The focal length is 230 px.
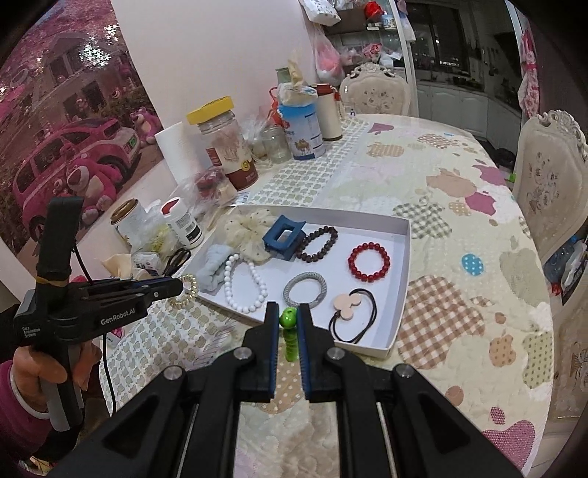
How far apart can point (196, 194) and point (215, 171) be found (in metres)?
0.073

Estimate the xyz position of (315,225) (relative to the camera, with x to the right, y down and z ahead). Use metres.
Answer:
(0.057, -0.046, 0.395)

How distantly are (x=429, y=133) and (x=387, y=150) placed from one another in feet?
0.789

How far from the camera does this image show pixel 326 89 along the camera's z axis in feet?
1.766

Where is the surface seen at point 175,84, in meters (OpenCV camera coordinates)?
(-0.306, -0.474, 0.450)

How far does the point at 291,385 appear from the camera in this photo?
223 millimetres

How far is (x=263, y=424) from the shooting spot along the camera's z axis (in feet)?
0.645

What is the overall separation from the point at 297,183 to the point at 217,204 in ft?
0.654

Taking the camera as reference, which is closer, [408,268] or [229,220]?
[408,268]

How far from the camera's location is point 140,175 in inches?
18.10

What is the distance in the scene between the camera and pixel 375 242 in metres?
0.330

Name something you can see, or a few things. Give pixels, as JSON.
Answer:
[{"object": "green bead bracelet", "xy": [289, 332]}]

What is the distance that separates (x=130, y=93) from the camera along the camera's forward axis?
35.2 cm

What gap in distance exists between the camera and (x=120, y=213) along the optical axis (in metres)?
0.380

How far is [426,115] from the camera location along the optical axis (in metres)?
2.196

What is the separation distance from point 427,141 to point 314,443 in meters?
0.776

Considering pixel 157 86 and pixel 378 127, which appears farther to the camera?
pixel 378 127

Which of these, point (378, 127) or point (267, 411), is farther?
point (378, 127)
